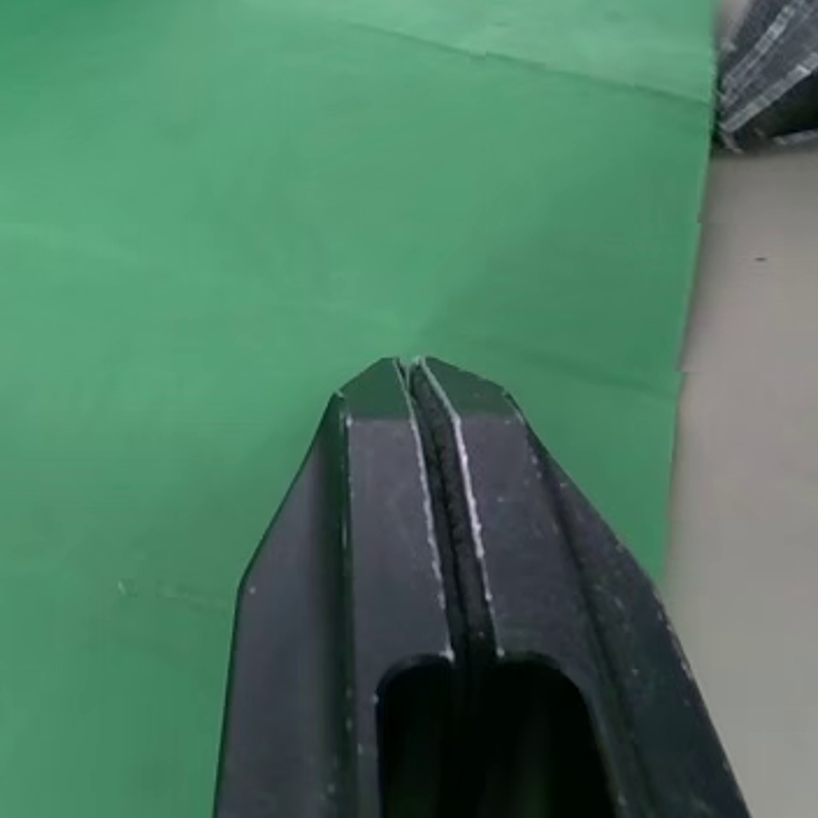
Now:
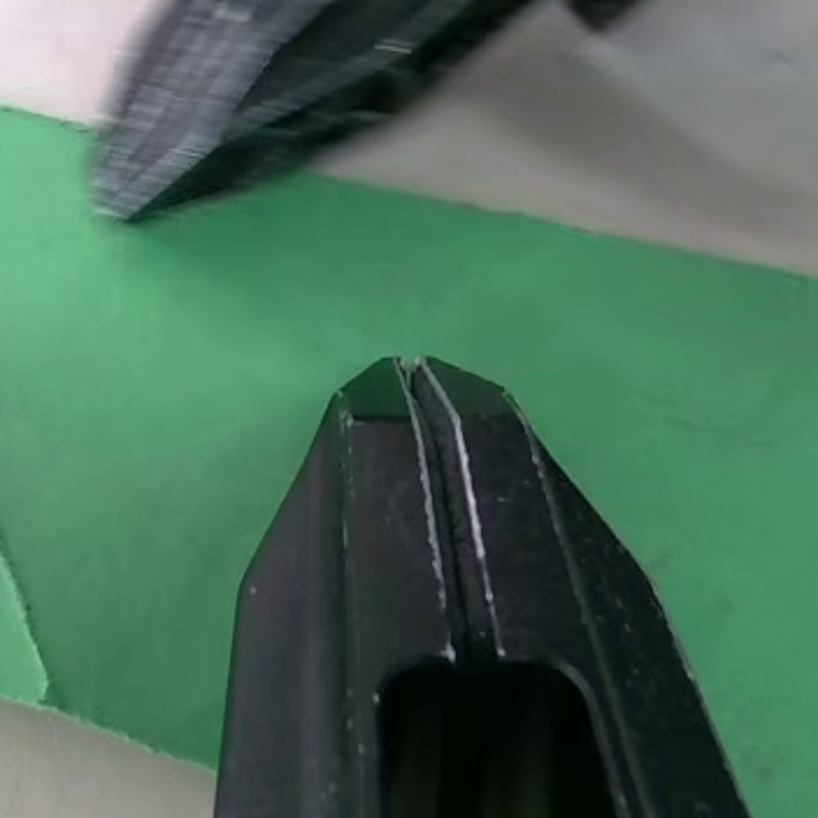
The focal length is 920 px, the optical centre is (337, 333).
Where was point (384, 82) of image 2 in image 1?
moved
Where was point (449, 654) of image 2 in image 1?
on the gripper
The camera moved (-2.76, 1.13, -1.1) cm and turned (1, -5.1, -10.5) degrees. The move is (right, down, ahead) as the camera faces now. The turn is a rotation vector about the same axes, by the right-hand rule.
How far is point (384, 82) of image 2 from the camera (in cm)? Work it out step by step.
Same point in image 1: it moved, so can't triangulate
Depth ~ 10.0 cm
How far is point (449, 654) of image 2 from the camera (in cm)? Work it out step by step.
Same point in image 1: it moves with the camera, so can't triangulate
Depth ~ 5.8 cm
